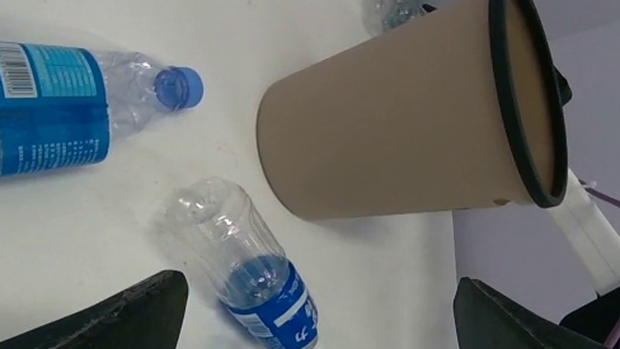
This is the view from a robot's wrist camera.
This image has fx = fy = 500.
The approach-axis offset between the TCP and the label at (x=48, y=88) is 14.7 cm.
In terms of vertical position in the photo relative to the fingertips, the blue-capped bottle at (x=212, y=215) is further up.
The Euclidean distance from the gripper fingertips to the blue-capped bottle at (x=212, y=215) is 21.5 cm.
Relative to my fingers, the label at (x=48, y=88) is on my left.
